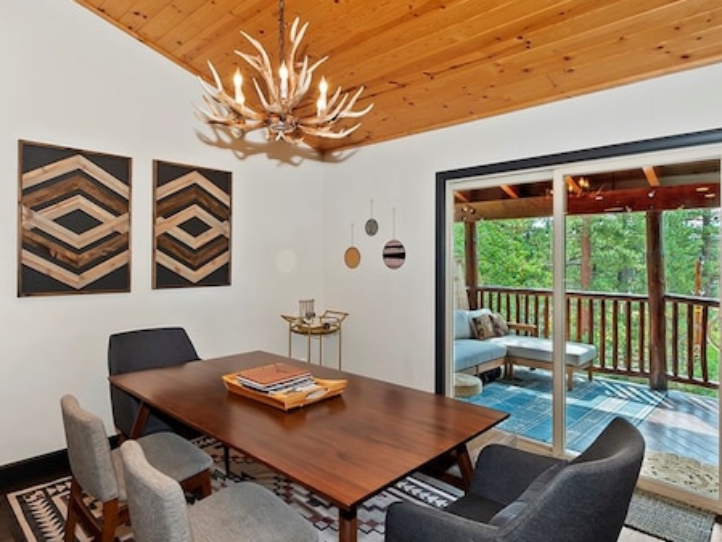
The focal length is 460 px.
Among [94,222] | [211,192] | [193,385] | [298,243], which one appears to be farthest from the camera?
[298,243]

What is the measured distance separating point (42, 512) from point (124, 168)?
213cm

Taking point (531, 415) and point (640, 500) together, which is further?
point (531, 415)

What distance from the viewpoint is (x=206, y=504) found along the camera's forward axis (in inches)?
66.2

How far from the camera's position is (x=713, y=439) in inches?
106

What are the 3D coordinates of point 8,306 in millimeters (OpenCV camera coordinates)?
(-2121, 210, 2787)

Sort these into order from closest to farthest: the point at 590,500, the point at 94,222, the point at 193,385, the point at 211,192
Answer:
the point at 590,500 → the point at 193,385 → the point at 94,222 → the point at 211,192

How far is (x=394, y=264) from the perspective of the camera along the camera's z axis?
13.1 feet

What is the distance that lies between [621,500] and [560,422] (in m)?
2.03

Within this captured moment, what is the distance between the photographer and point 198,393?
7.16 feet

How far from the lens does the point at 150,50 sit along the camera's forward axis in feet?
10.9

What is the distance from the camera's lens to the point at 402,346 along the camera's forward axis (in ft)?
12.9

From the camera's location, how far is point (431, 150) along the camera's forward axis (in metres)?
3.70

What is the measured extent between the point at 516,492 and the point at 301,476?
0.85 m

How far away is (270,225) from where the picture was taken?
4.14 meters

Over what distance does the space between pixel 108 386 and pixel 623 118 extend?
12.4 ft

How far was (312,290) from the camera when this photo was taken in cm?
452

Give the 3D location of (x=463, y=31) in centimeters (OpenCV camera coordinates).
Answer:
(57, -133, 247)

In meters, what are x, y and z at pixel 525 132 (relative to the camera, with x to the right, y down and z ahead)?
(1.15, -0.97, 3.14)

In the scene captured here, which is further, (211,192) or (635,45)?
(211,192)

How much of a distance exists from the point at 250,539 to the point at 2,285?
7.61ft

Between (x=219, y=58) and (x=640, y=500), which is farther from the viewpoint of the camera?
(x=219, y=58)

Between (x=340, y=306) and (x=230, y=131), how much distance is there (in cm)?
188
